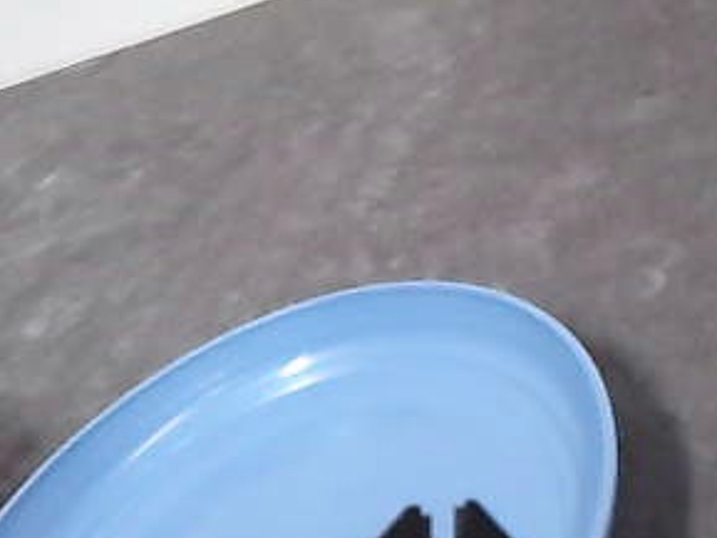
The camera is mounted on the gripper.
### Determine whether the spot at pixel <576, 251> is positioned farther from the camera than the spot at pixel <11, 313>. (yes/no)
no

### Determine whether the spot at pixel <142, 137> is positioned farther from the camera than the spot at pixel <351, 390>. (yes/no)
yes

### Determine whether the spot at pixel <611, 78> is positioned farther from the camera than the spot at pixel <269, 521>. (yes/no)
yes

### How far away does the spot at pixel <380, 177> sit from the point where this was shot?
0.491 metres

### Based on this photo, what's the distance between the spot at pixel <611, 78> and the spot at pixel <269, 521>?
0.249 metres

